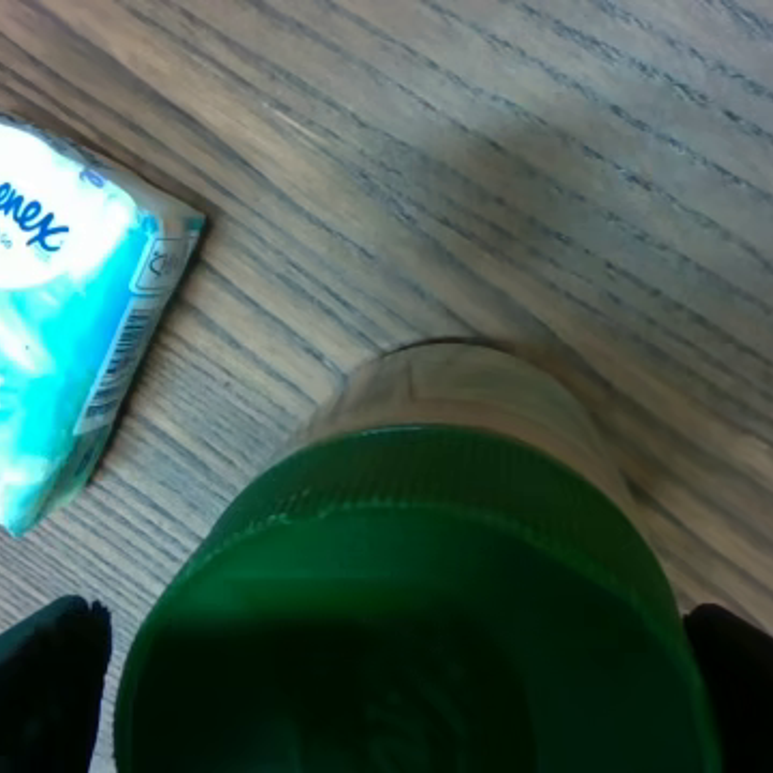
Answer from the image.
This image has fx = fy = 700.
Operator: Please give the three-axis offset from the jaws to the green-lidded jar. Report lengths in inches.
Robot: 0.0 inches to the right, then 0.9 inches up, then 0.8 inches back
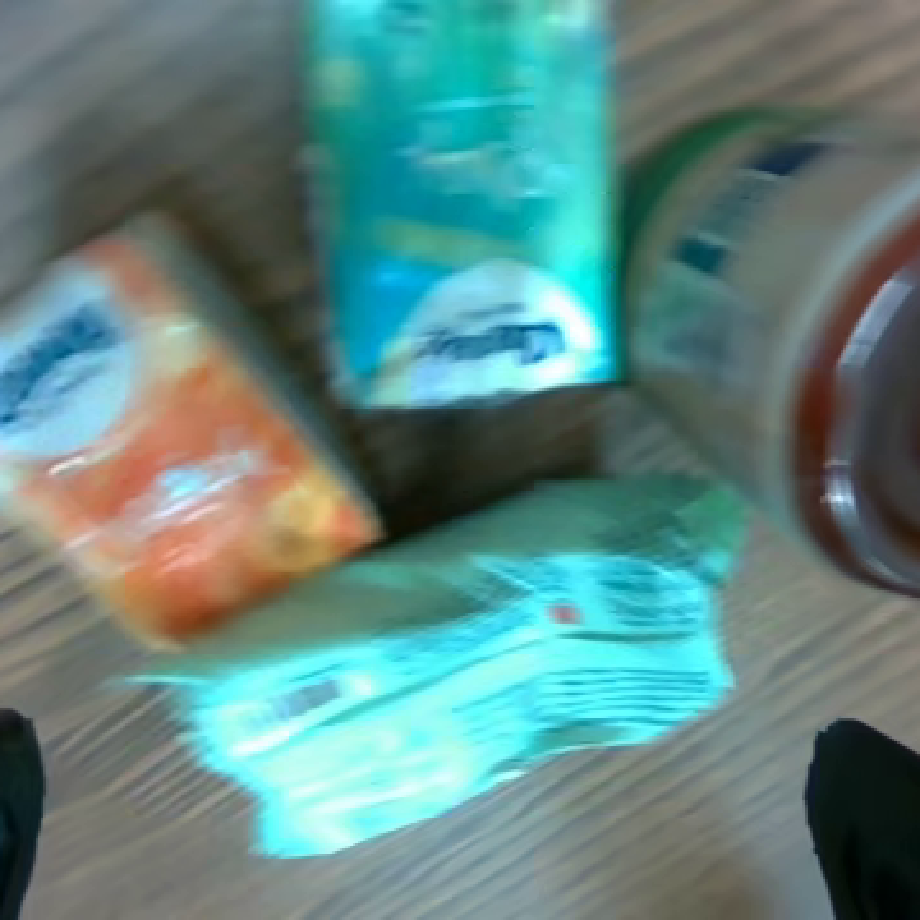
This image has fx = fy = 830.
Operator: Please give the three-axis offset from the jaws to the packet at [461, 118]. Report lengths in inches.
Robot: 0.1 inches to the right, then 2.6 inches up, then 2.8 inches forward
